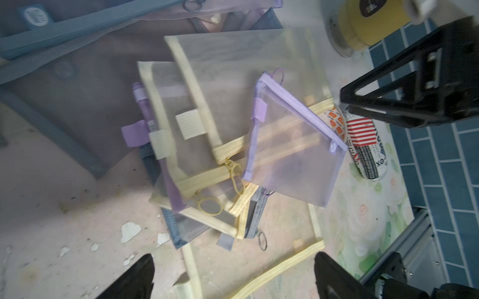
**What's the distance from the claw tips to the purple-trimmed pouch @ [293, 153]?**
approx. 15.1 centimetres

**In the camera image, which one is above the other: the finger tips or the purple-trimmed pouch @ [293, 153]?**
the purple-trimmed pouch @ [293, 153]

